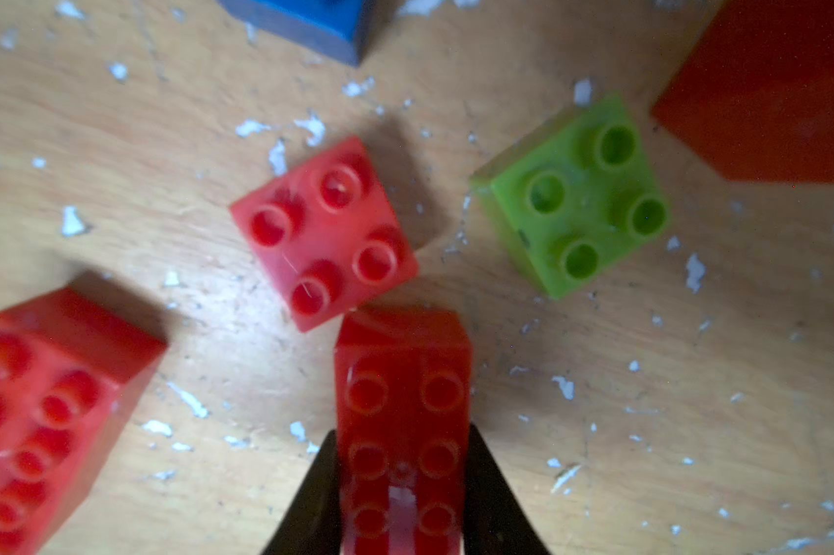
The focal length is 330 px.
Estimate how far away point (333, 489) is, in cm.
7.0
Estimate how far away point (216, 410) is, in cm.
10.2
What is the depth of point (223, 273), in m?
0.092
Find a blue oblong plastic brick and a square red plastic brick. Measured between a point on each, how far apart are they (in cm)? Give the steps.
Blue oblong plastic brick: at (307, 3), depth ≈ 6.3 cm
Square red plastic brick: at (317, 224), depth ≈ 7.1 cm
Difference in the image plane ≈ 3.8 cm
Depth difference = 7.1 - 6.3 = 0.8 cm
Distance = √(difference in the image plane² + depth difference²) = √(3.8² + 0.8²) = 3.9 cm
